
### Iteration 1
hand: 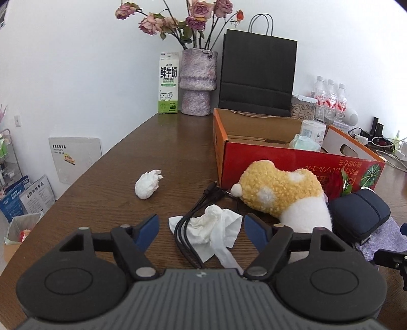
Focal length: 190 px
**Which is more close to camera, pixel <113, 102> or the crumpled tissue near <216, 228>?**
The crumpled tissue near <216, 228>

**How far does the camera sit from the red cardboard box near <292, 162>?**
About 23.3 cm

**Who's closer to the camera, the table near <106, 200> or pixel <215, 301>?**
Pixel <215, 301>


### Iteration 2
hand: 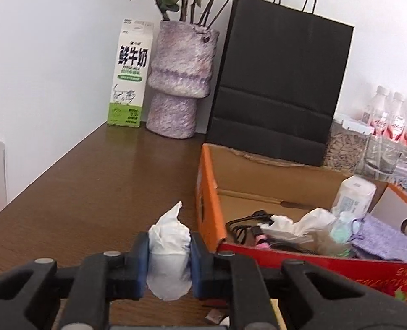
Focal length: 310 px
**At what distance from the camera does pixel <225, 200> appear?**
About 43.8 cm

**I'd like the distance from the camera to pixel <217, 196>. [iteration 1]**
About 24.1 cm


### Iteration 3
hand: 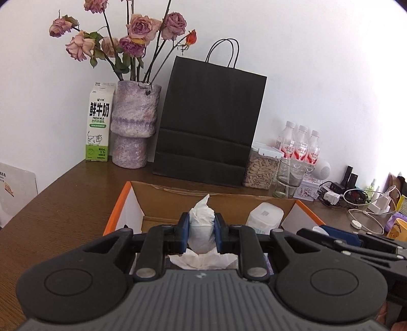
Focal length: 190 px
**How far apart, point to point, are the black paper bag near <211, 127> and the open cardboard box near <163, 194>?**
About 25.3 cm

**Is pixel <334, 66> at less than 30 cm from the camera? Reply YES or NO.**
NO

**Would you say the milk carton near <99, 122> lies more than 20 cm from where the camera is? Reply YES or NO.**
YES

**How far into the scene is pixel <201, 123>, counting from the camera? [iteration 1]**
About 57.0 cm

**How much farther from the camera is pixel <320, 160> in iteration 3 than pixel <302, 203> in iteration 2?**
15.7 cm


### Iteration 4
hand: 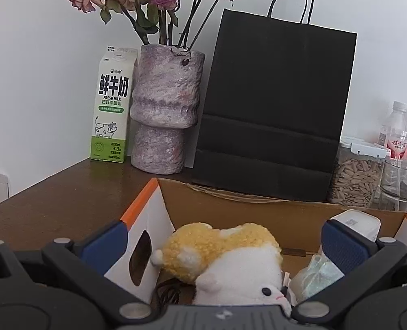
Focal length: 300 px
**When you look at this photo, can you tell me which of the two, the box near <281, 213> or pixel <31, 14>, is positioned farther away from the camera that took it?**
Pixel <31, 14>

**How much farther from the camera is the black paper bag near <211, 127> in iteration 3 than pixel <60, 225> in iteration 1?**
31.5 cm

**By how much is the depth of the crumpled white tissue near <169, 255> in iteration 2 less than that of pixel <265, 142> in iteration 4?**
40.8 cm

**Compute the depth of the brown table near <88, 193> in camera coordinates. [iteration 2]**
About 37.8 cm

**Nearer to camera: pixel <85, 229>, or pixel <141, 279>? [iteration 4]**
Pixel <141, 279>

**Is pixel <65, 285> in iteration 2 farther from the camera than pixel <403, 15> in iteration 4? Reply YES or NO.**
NO

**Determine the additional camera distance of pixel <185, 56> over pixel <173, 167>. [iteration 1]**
About 24.1 cm

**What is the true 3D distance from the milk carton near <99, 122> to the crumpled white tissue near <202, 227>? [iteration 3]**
About 48.4 cm

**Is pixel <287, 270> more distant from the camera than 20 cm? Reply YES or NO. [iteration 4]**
YES

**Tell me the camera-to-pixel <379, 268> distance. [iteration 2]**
About 23.8 cm

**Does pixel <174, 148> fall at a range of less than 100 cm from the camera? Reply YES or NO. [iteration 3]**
YES

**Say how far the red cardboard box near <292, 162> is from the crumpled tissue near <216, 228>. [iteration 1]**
About 14.3 cm

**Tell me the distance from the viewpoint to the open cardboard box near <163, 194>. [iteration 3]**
About 30.4 cm

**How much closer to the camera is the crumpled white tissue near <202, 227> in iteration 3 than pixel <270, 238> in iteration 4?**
12.0 cm

